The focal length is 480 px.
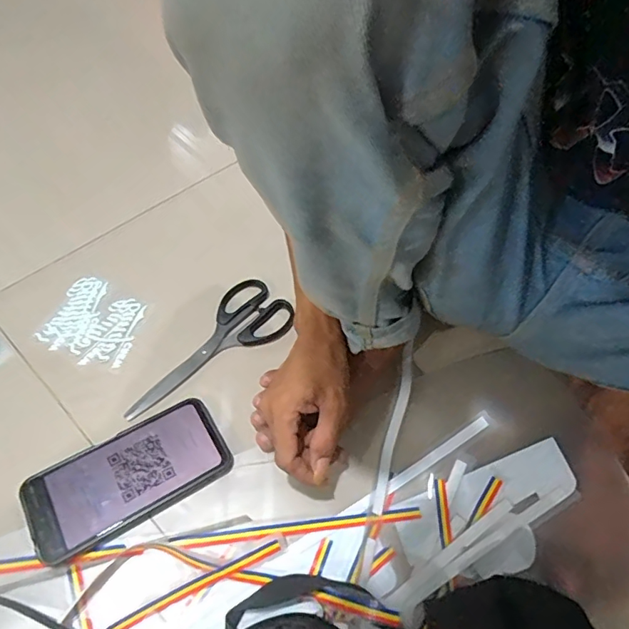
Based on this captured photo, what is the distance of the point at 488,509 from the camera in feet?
1.42

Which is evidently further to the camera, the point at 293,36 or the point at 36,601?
the point at 36,601

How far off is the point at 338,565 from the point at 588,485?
0.752 feet

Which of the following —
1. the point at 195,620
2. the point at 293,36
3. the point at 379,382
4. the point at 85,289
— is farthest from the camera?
the point at 85,289

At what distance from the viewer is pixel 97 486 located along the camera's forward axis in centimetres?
42.4

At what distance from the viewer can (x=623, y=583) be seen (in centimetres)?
41.5

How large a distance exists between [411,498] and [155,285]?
35.9cm

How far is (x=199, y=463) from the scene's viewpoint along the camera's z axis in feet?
1.44

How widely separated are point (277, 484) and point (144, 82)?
1.28 m

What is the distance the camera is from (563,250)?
0.35 meters

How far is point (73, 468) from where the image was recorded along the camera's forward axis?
0.43 metres

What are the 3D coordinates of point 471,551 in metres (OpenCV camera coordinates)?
(0.136, 0.206, 0.420)

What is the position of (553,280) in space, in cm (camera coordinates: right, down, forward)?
(17.9, -2.5, 36.3)

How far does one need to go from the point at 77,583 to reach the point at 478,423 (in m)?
0.37

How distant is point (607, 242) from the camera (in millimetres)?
329

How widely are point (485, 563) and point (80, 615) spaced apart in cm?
33.3

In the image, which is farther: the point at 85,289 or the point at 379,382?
the point at 85,289

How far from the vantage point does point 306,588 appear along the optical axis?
38.7 cm

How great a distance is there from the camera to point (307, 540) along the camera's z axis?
0.42 m

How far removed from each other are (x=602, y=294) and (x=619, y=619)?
283 mm

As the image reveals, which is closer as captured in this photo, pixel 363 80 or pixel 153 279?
pixel 363 80

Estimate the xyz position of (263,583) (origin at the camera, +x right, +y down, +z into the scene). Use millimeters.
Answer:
(-42, 220, 394)

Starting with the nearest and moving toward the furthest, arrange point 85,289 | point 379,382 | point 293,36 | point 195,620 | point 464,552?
point 293,36 < point 195,620 < point 464,552 < point 379,382 < point 85,289
